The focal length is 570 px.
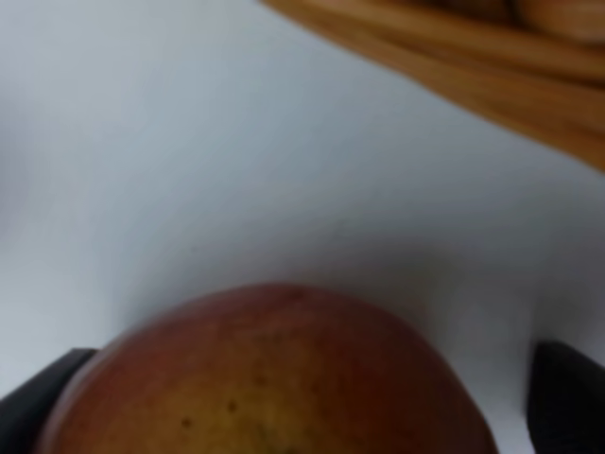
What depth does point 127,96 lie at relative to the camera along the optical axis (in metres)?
0.115

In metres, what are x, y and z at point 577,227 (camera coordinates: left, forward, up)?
(-0.055, 0.115, 0.001)

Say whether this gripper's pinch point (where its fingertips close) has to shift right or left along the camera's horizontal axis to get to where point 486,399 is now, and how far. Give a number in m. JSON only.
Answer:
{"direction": "right", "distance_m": 0.037}

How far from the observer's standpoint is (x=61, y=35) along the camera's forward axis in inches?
4.41

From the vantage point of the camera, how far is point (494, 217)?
0.116m

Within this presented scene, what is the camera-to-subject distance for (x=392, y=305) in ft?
0.405

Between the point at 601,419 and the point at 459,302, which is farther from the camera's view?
the point at 459,302

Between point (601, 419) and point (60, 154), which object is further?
point (60, 154)

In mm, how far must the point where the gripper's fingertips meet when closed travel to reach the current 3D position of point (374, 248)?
29

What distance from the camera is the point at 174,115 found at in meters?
0.115

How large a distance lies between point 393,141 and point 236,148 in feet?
0.104

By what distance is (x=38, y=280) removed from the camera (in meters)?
0.129

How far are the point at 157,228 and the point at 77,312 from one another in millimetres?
29

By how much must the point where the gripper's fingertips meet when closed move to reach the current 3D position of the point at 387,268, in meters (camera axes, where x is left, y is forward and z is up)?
(-0.014, 0.002, 0.023)

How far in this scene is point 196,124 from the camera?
0.115 m

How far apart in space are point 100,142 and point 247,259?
0.039m

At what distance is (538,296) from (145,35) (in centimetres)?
9.5

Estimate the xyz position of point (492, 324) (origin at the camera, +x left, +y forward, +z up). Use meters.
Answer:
(-0.041, 0.123, -0.020)

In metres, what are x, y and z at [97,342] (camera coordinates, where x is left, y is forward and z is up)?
(0.047, 0.133, -0.026)

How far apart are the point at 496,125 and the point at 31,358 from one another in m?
0.115

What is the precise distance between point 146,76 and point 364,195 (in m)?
0.050

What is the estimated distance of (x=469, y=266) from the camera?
0.120 meters

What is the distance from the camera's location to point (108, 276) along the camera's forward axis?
0.127 m
